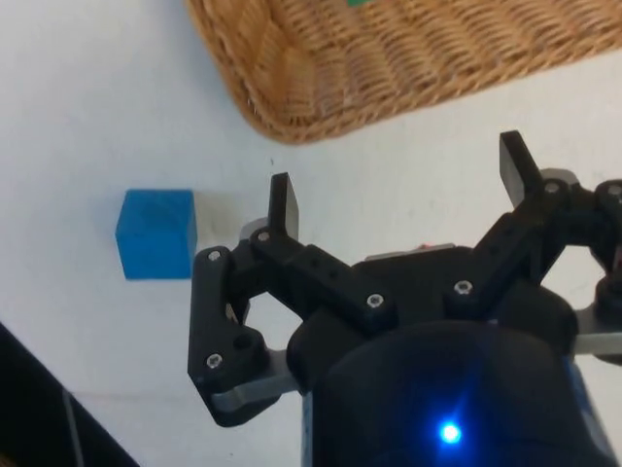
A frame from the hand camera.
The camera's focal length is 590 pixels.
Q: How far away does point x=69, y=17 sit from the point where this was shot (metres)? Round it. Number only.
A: 0.35
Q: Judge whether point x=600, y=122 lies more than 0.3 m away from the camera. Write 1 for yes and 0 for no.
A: 1
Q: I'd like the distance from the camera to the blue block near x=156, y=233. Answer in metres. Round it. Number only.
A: 0.41
